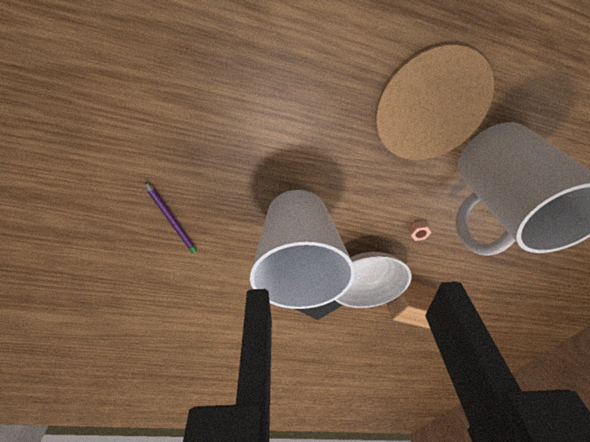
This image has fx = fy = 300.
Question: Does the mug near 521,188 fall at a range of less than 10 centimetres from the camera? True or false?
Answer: False

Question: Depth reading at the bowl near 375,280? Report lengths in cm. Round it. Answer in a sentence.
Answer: The camera's distance to the bowl near 375,280 comes out to 39 centimetres.

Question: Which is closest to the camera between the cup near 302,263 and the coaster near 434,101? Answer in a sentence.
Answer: Looking at the cup near 302,263 and the coaster near 434,101, the camera sits closer to the coaster.

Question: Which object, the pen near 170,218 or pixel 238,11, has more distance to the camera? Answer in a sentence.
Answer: Between the pen near 170,218 and pixel 238,11, the more distant from the lens is the pen near 170,218.

